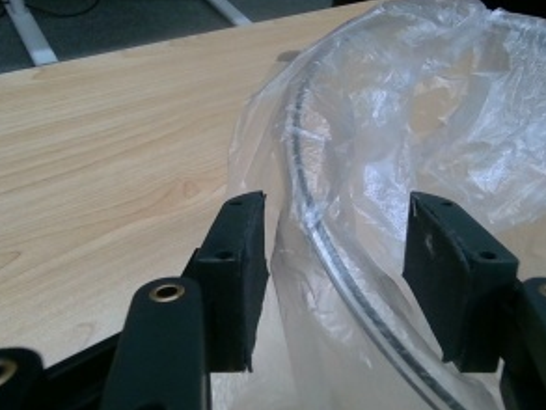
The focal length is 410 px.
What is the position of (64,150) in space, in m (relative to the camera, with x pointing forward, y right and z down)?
(0.291, -0.145, -0.038)

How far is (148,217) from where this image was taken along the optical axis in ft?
0.864

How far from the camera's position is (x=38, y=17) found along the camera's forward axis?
156.3 cm

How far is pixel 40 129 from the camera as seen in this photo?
0.300m

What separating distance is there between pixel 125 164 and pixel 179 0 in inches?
69.52

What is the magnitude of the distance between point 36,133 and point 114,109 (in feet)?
0.188

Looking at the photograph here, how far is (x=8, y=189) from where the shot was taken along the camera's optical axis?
0.264 m

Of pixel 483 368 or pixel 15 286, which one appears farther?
pixel 15 286

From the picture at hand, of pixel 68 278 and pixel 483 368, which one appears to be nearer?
pixel 483 368

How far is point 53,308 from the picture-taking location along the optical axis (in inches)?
8.63

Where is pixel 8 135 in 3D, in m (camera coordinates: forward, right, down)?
(0.292, -0.185, -0.049)

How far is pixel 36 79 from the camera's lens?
1.097 feet

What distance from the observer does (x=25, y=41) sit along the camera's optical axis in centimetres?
139.9

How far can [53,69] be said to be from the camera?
34.5cm

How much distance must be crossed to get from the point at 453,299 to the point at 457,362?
10 millimetres

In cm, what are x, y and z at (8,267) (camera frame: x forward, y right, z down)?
(23.1, -14.6, 3.4)

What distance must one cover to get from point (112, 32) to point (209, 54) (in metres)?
1.394

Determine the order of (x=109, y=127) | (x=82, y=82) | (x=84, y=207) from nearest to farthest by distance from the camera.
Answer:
(x=84, y=207)
(x=109, y=127)
(x=82, y=82)

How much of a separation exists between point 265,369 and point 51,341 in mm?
109

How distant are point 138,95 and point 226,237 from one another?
303 millimetres

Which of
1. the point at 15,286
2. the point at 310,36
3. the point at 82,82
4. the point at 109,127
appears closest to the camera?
the point at 15,286

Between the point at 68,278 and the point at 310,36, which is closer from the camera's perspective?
the point at 68,278

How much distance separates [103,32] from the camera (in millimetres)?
1556
